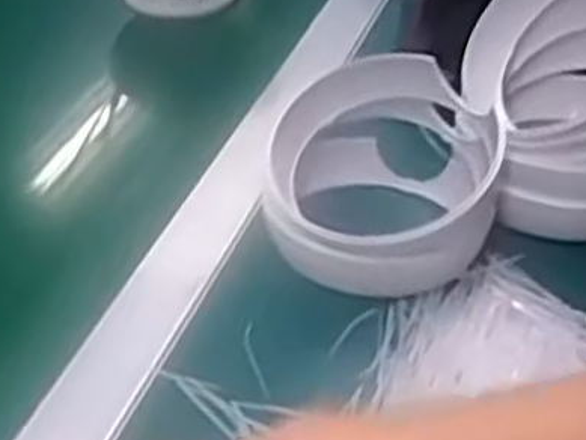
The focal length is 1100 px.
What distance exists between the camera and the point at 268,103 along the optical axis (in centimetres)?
82.4

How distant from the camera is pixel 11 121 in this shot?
856mm

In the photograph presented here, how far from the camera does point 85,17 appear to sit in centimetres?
82.1

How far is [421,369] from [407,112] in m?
0.17

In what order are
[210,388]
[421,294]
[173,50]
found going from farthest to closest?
[173,50], [421,294], [210,388]

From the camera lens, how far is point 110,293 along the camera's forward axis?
3.088ft

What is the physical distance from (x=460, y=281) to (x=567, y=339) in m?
0.06

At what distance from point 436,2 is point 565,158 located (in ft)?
0.81

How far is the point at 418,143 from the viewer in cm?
62.3

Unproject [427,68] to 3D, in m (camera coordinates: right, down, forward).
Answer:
(0.070, -0.080, 0.593)

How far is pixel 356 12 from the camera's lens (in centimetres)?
85.7

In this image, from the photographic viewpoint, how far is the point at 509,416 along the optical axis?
0.33 m

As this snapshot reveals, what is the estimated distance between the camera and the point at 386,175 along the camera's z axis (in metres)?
0.64

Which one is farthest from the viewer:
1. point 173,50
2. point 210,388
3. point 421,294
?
point 173,50

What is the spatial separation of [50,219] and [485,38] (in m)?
0.43

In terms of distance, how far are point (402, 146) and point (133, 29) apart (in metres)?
0.30

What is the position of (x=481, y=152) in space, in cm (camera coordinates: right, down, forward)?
(9.8, -3.5, 59.2)

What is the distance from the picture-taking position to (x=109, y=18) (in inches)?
32.47

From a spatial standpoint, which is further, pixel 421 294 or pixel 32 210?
pixel 32 210

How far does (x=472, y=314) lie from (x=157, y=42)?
1.335 feet

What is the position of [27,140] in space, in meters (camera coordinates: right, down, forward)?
(-0.215, -0.064, 0.871)

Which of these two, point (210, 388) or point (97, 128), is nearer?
point (210, 388)
